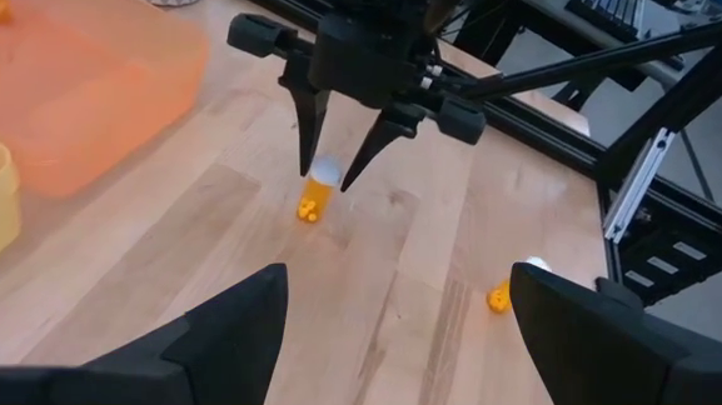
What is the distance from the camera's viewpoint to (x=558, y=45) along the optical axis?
0.829 meters

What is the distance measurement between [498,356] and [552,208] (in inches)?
9.23

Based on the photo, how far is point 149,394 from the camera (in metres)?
0.050

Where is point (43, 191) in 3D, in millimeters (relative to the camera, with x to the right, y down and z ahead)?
(-224, -7, 285)

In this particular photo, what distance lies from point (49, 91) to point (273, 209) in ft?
0.717

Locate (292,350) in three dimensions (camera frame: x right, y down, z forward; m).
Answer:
(-0.048, 0.104, 0.281)

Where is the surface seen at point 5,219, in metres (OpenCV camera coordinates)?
(-0.217, 0.010, 0.246)

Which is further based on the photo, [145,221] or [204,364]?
[145,221]

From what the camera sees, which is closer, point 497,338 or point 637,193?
point 497,338

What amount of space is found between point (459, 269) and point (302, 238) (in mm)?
151

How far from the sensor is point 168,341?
0.212 feet

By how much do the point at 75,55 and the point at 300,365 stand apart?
360 mm

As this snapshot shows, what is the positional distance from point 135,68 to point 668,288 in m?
0.792

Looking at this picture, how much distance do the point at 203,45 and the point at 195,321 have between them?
0.347m

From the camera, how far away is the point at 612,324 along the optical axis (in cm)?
6.8

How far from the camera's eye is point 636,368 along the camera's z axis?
0.063 meters

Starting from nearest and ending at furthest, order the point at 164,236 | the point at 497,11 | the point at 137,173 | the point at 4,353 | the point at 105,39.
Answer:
the point at 4,353 < the point at 164,236 < the point at 137,173 < the point at 105,39 < the point at 497,11

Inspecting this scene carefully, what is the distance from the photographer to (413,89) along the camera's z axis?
0.275 meters

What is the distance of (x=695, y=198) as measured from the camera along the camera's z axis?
592mm

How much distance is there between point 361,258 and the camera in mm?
350

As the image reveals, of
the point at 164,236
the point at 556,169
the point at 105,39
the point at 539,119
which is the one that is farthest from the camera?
the point at 539,119

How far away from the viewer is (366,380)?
0.284 metres

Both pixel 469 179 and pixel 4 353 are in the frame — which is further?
pixel 469 179
